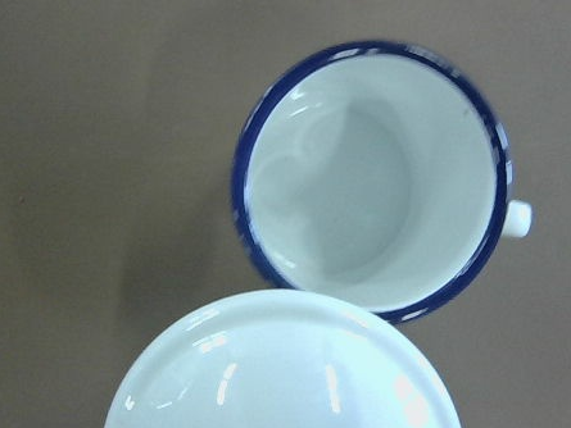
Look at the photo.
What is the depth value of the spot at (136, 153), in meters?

Roughly 0.328 meters

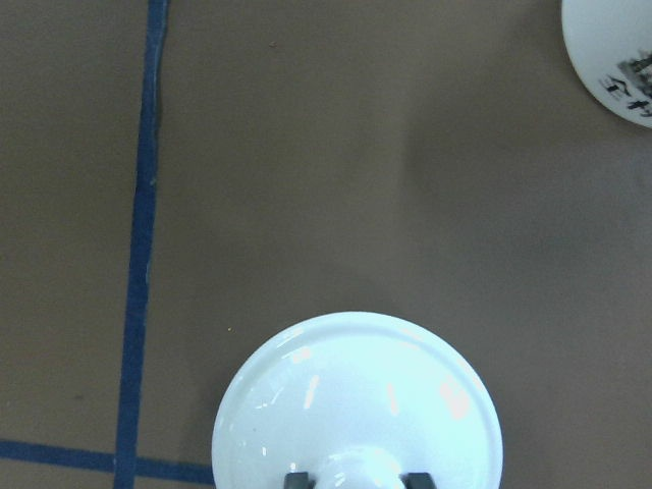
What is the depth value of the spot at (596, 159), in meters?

Roughly 0.204 meters

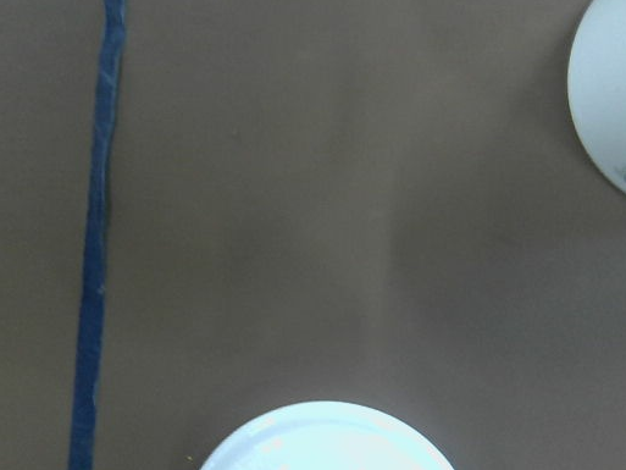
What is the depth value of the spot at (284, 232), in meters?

Roughly 0.211 meters

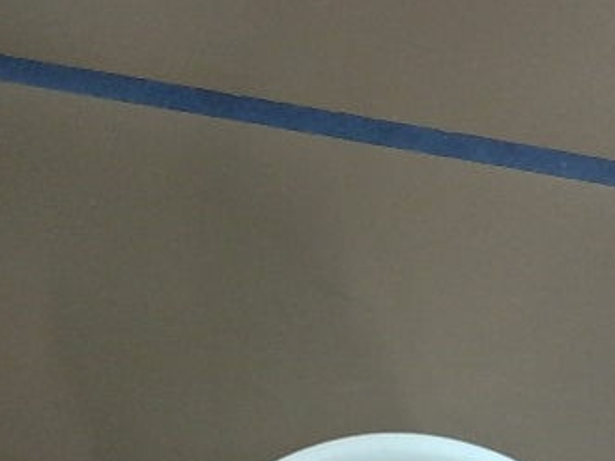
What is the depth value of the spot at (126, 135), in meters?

Roughly 0.310 meters

